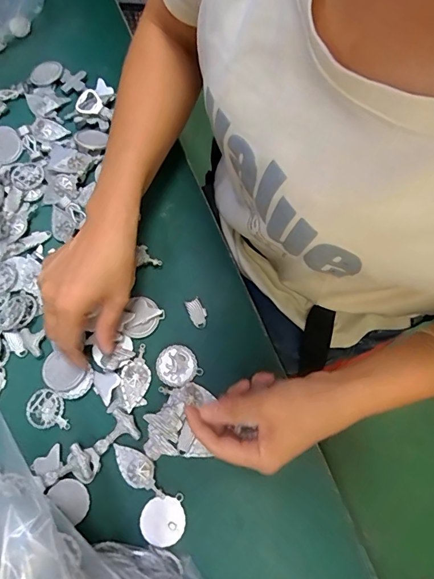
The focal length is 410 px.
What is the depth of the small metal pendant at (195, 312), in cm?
39.7
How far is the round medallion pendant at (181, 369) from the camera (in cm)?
38.1
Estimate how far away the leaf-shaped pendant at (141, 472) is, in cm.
35.3
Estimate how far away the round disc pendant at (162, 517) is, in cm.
34.3
